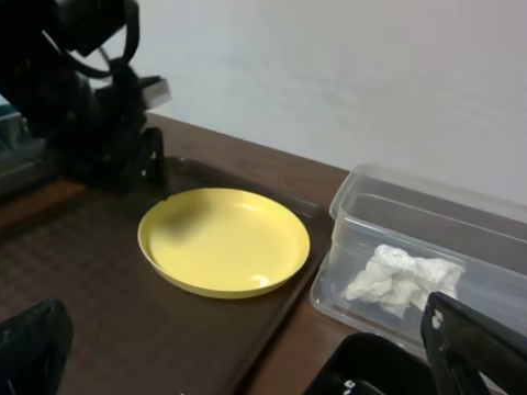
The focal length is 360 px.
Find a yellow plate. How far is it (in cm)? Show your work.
Pixel: (222, 237)
Opposite edges: (139, 243), (309, 243)
Size in the image = 309 - 139 = 170 px
Physical size ~ 18.1 cm
Distance from the camera = focal length * physical size / size in the image = 360 * 18.1 / 170 = 38.3 cm
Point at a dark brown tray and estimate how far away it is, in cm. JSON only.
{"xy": [168, 341], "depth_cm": 28.5}
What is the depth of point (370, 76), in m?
0.54
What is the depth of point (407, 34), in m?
0.49
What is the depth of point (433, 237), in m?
0.36
